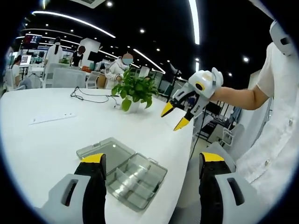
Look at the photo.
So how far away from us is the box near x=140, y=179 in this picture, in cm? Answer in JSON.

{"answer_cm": 24.2}

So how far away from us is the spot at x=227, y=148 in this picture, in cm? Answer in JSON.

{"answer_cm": 178.2}

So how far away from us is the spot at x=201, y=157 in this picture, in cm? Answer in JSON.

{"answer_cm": 9.5}

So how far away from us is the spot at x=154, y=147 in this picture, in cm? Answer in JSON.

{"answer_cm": 43.3}

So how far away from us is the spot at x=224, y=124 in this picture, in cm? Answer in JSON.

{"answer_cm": 226.9}

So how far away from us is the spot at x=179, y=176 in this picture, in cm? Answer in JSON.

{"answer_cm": 29.3}

